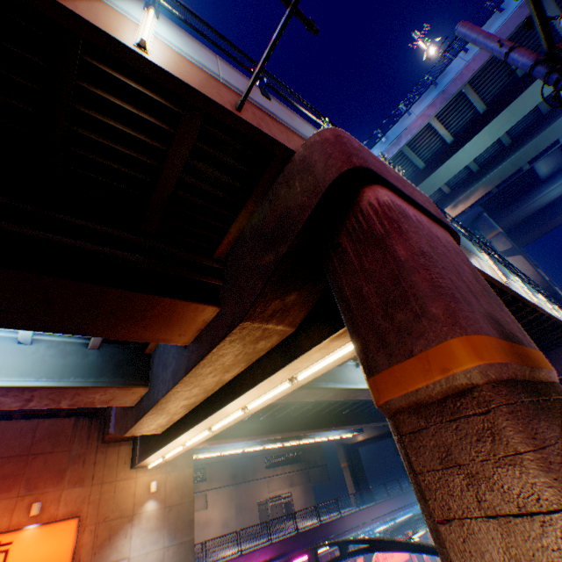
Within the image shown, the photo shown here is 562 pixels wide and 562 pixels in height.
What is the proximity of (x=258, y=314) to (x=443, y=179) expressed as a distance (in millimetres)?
26406

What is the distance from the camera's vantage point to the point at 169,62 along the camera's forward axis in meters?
4.34

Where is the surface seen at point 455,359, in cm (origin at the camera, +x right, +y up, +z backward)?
(185, -84, -299)

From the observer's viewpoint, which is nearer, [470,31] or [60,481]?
[470,31]

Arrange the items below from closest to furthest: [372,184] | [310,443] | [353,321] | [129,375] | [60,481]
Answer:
[353,321] < [372,184] < [129,375] < [60,481] < [310,443]

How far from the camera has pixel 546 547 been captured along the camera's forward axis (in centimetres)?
228

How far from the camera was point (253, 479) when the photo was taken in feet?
136

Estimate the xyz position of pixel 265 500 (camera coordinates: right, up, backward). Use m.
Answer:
(-2.34, -33.44, -42.72)

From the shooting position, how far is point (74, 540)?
11703 mm

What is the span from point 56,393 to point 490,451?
434 inches

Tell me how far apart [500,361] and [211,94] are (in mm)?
5520

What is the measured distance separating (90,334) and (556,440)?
8041 mm

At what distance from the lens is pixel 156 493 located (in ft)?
47.0

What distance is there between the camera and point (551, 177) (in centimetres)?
3133

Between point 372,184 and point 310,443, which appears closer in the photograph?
point 372,184

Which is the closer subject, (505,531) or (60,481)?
(505,531)

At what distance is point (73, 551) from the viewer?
11.5 metres

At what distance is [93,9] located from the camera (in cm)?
385

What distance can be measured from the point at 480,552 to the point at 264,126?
6466 millimetres

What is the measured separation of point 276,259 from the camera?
5.18 m

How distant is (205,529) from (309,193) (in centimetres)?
4504

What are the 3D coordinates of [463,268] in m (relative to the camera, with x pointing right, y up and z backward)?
(3.11, 0.22, -4.80)

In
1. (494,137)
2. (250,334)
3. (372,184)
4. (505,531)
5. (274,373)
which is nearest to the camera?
(505,531)
